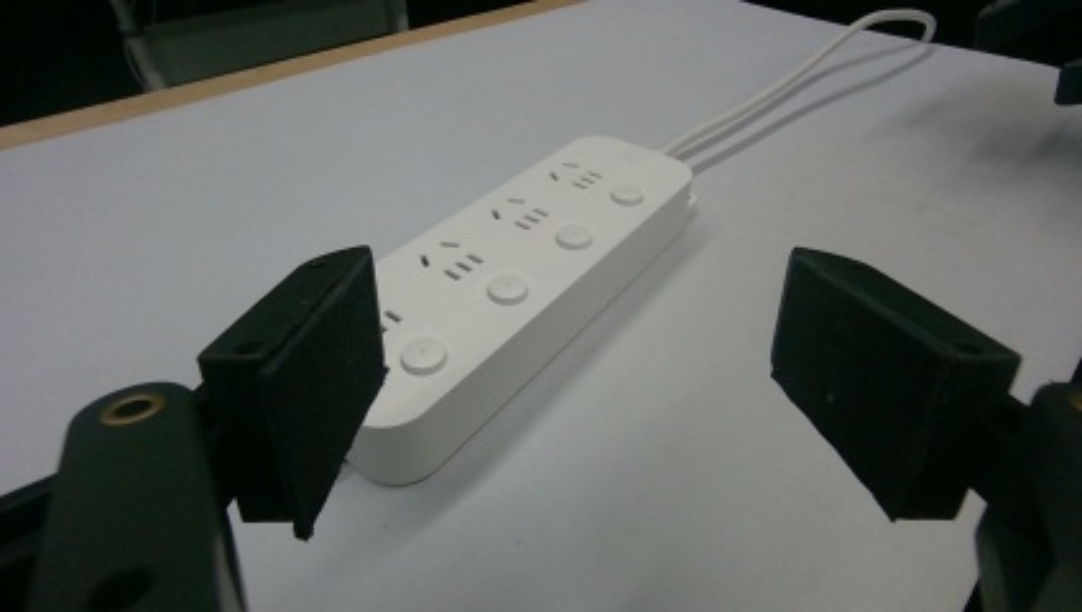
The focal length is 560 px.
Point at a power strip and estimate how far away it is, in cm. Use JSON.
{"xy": [501, 281], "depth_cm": 20.6}
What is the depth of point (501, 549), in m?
0.165
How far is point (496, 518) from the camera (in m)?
0.172
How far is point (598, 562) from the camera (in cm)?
16.2
